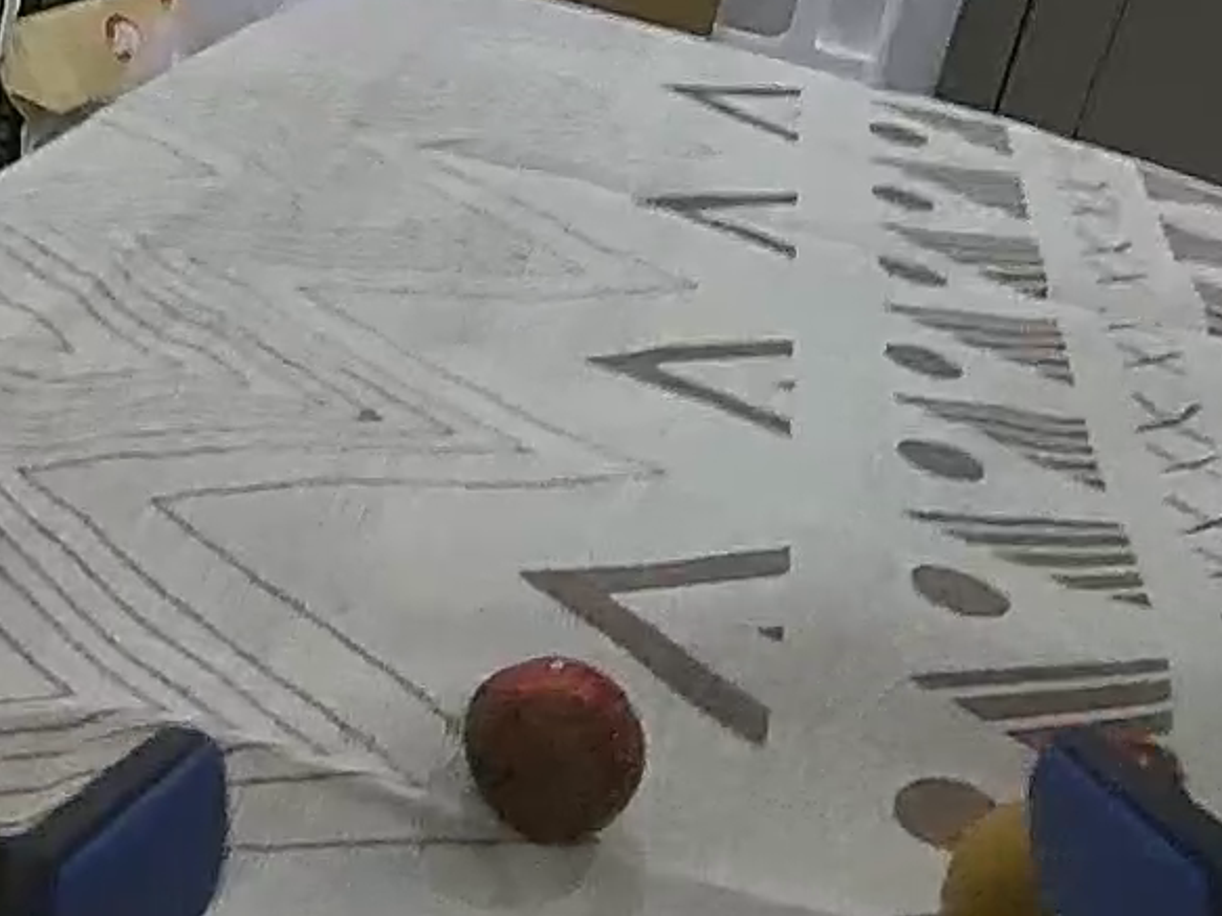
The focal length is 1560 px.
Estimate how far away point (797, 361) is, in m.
0.342
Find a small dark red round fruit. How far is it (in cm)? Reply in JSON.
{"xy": [552, 728], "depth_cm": 21.1}
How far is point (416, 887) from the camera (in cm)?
20.2
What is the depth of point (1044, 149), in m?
0.502
